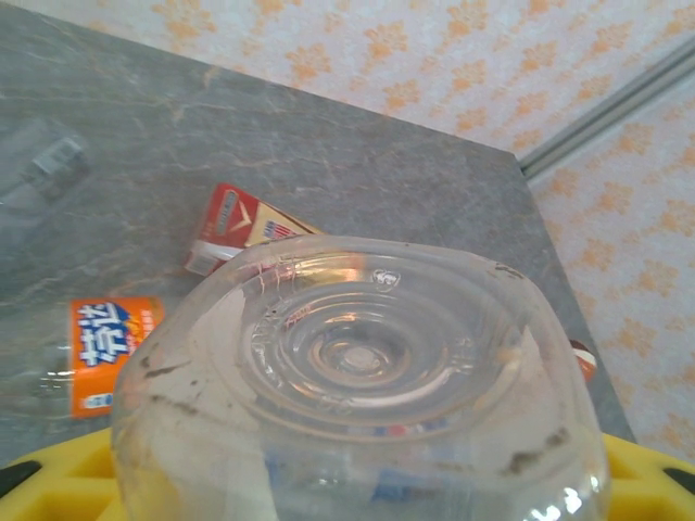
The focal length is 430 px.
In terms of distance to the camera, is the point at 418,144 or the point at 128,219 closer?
the point at 128,219

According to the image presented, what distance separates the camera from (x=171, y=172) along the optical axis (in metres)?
0.383

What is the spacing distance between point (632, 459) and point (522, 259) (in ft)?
2.009

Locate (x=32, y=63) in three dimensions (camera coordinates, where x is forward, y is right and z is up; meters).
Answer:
(0.357, -0.262, 0.167)

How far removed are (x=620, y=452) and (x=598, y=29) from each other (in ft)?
2.111

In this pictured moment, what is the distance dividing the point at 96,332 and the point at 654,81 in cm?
77.6

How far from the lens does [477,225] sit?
60.8 centimetres

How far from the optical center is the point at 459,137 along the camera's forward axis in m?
0.691

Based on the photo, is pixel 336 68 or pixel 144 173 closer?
pixel 144 173

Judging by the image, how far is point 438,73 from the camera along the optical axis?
1.833ft

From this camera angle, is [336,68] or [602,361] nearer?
[336,68]

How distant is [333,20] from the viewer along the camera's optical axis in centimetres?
45.8

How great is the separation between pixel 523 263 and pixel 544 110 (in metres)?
0.251

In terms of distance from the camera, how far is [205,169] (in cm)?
40.4

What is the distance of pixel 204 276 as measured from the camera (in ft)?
1.169

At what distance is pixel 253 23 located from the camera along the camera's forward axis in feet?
1.453

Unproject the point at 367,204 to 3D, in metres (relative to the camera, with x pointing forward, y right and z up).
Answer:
(0.503, 0.030, 0.067)
